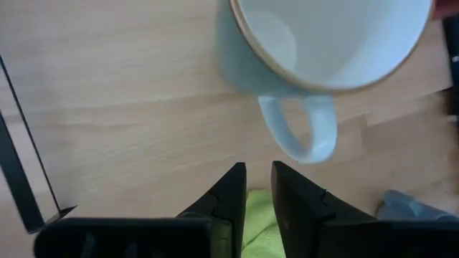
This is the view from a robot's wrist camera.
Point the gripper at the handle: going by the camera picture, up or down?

Up

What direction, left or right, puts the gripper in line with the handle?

Right

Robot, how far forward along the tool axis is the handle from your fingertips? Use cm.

Approx. 2.2 cm

